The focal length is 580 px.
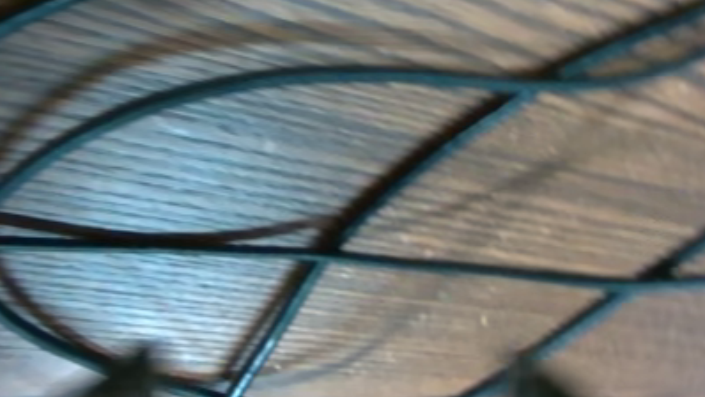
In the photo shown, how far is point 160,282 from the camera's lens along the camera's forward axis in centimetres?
15.7

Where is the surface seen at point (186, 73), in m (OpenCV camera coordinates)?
(-0.037, -0.028, 0.126)

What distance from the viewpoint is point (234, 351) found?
0.581ft

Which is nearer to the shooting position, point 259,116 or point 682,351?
point 259,116

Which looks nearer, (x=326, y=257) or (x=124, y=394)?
(x=124, y=394)

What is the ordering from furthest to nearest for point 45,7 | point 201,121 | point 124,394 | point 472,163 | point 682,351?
point 682,351
point 472,163
point 201,121
point 45,7
point 124,394

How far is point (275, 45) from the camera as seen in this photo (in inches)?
5.00

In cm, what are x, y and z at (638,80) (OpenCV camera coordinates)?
(7.4, -3.1, 14.9)

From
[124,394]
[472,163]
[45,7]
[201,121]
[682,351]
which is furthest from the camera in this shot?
[682,351]

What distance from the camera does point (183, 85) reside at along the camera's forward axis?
0.418 feet

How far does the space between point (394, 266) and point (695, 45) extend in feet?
0.324

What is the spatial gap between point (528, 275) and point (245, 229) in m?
0.090

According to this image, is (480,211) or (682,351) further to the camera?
(682,351)

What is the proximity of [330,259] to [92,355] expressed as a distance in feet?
0.246

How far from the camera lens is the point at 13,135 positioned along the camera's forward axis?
0.414 ft

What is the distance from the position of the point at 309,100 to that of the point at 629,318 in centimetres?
14.5

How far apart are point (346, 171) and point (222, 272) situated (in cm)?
4.5

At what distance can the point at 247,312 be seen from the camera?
0.170m

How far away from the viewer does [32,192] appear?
0.134 meters

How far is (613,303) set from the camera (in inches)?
7.84

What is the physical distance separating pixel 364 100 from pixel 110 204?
0.067m

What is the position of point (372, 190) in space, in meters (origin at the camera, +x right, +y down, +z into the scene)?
(0.005, -0.002, 0.154)

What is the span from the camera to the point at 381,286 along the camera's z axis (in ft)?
0.572
